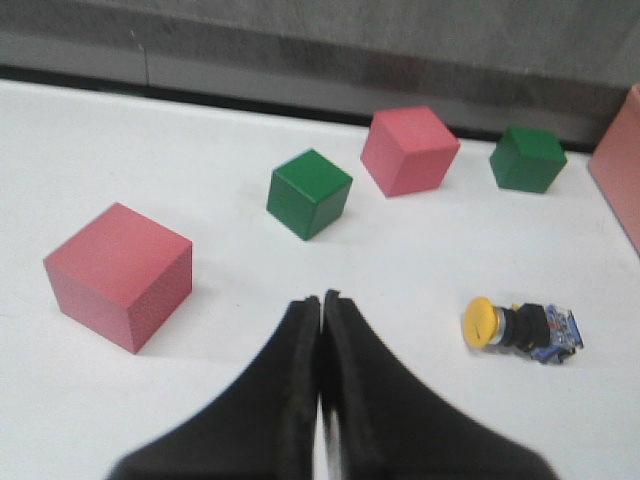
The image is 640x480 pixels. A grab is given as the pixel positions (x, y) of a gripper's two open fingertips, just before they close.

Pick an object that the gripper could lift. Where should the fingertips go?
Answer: [[481, 154], [563, 172]]

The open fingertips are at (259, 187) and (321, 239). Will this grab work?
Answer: Yes

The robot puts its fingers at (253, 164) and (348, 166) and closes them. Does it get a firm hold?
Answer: No

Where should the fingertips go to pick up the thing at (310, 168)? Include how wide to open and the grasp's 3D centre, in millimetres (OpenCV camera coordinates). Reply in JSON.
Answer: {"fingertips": [[255, 198], [357, 202]], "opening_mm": 88, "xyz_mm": [-11, -14, 416]}

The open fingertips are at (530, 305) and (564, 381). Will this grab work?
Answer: Yes

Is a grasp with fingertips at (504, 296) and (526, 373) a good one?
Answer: Yes

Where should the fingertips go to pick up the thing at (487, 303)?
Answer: [[505, 298], [523, 370]]

